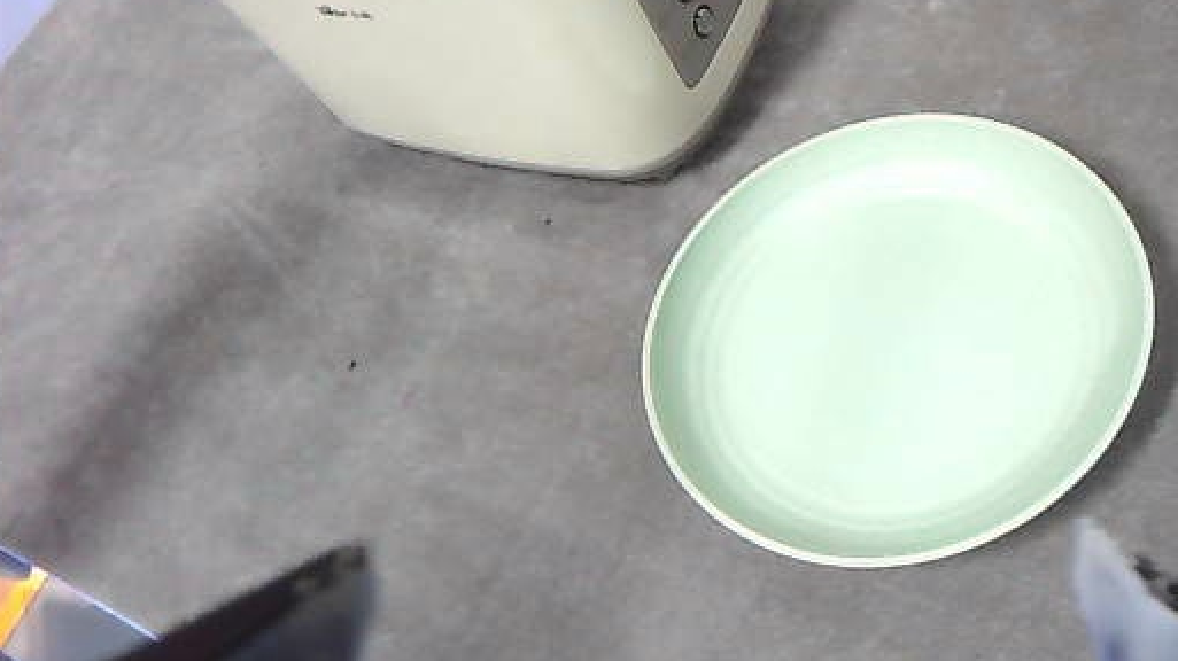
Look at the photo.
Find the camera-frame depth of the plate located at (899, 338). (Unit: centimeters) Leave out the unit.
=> 41.4
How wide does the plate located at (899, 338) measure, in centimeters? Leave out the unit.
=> 19.6
